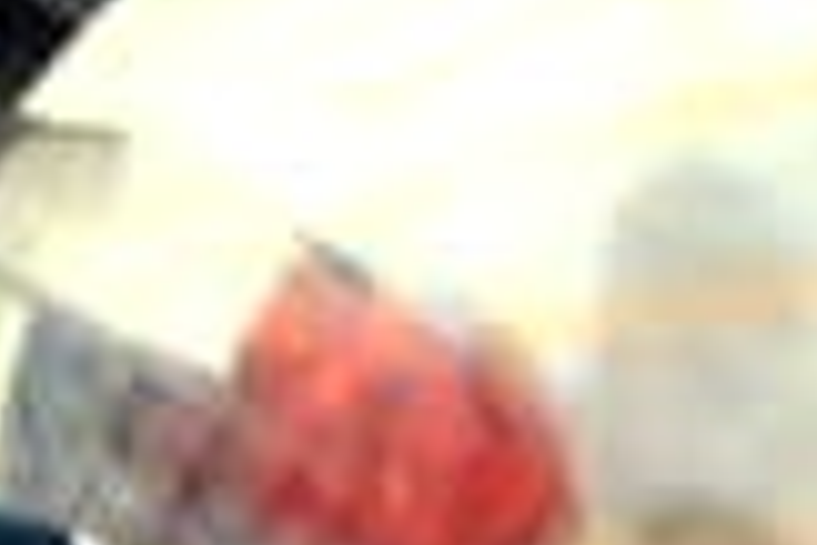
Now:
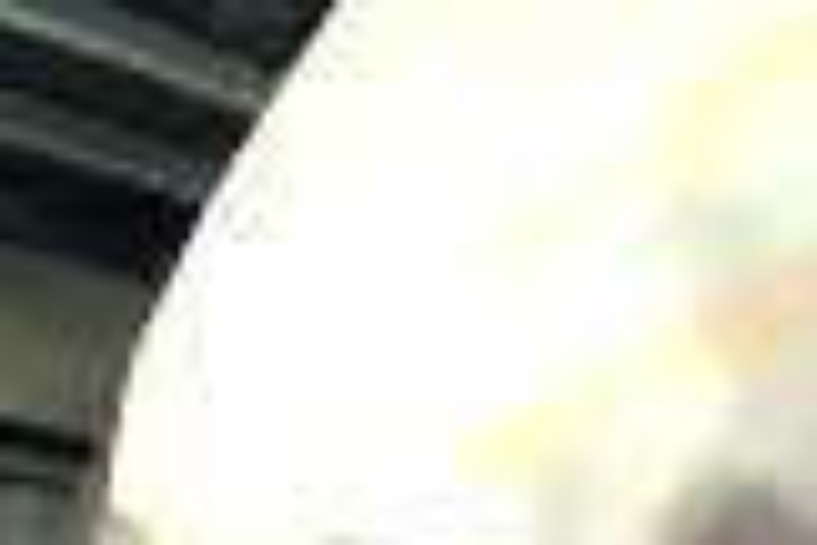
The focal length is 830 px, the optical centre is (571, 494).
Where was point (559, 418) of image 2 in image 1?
[359, 198]
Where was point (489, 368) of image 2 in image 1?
[316, 162]
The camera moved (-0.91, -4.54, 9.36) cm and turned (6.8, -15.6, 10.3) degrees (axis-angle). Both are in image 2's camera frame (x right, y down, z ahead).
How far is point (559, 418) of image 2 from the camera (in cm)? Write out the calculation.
In image 1: (359, 198)
Lens distortion: too large to triangulate
Depth by eye ≈ 21.7 cm
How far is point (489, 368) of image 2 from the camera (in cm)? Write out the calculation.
In image 1: (316, 162)
Lens distortion: too large to triangulate
Depth by eye ≈ 24.8 cm
